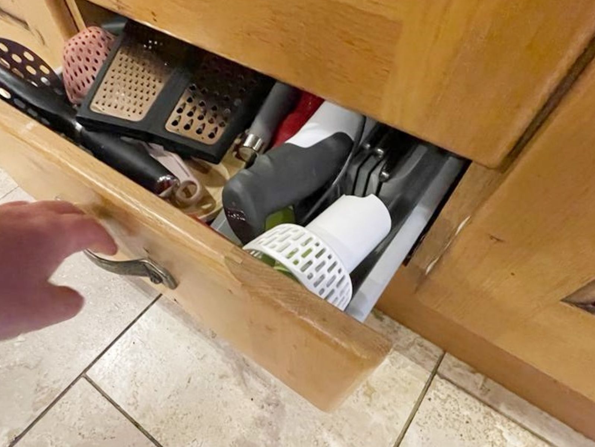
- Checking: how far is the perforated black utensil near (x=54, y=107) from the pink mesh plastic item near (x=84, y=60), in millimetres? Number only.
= 66
